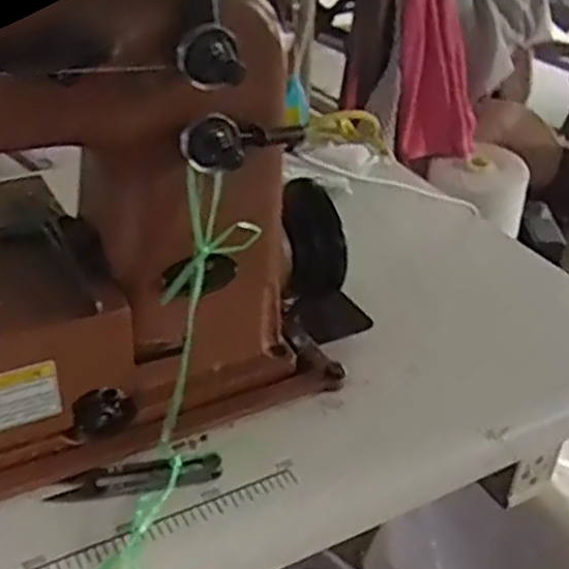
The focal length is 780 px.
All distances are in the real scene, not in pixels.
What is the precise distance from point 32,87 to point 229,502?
25.2 cm

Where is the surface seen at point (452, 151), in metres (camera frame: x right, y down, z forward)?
(0.274, -0.217, 1.271)

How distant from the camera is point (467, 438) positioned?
0.52m

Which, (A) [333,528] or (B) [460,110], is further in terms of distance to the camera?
(B) [460,110]

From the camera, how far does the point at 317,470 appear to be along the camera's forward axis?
19.13 inches

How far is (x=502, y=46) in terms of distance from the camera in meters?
1.29

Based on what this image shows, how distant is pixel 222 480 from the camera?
18.50 inches

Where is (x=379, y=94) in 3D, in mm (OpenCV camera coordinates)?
(147, -295, 1219)

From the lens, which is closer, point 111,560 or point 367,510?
point 111,560

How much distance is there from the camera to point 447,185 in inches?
49.41

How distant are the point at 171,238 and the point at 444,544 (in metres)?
0.51

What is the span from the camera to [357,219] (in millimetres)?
807

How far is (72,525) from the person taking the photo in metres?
0.44

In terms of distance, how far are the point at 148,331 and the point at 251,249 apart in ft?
0.28

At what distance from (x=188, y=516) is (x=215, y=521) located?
1.6cm

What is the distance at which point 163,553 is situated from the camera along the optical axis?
42.8cm

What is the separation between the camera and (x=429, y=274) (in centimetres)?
78.2

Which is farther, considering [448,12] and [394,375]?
[448,12]

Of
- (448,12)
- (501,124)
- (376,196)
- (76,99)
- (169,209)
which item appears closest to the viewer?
(76,99)

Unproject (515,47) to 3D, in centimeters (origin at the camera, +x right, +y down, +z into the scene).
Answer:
(38.6, -39.6, 130.2)

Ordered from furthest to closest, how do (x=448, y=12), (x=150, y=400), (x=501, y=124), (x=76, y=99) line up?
1. (x=501, y=124)
2. (x=448, y=12)
3. (x=150, y=400)
4. (x=76, y=99)

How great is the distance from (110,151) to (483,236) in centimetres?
43.2

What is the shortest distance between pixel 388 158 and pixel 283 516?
1.718 feet
